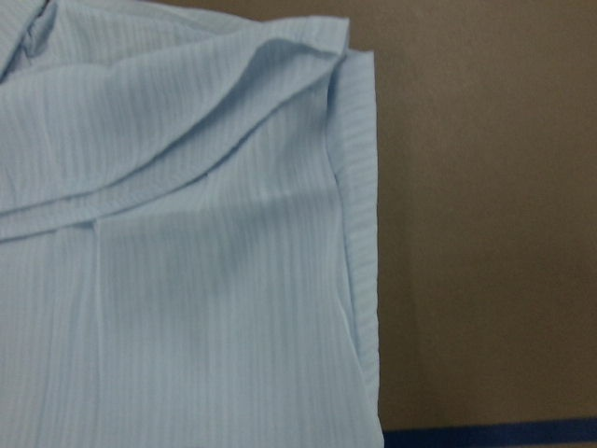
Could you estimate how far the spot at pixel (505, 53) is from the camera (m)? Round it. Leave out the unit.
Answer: 0.20
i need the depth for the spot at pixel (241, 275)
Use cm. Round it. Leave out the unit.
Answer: 21
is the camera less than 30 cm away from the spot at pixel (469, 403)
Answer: yes
